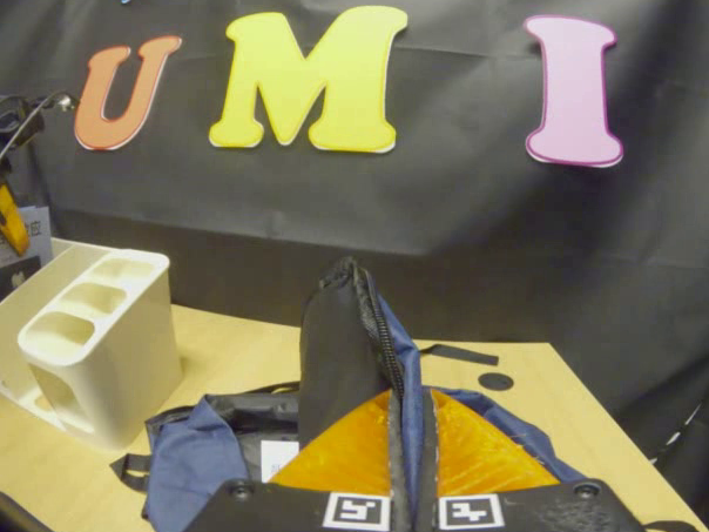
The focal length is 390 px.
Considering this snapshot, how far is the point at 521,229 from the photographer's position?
560 millimetres

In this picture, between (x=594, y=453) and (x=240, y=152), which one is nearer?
(x=594, y=453)

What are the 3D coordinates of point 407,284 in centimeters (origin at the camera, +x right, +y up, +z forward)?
(8.8, -3.4, 62.9)

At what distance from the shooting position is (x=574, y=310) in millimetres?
587

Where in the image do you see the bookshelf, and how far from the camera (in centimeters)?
(96,350), 28.1 centimeters

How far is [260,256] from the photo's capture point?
26.24 inches

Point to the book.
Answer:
(2, 256)

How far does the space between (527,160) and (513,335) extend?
34.8 centimetres

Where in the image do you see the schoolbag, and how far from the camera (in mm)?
(348, 350), 165 mm

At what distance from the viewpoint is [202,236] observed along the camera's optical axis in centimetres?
68.0

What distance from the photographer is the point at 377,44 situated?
0.55 meters

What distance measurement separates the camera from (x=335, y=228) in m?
0.62

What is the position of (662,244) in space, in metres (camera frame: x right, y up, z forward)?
(0.516, 0.039, 0.498)

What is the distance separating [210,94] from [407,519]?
2.523 feet

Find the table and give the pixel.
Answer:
[13, 457]

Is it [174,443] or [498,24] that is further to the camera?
[498,24]

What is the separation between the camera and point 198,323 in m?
0.69

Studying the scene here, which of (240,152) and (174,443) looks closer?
(174,443)

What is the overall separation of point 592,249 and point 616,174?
0.485 ft

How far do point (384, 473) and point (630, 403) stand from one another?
77.7 cm

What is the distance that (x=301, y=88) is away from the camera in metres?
0.59
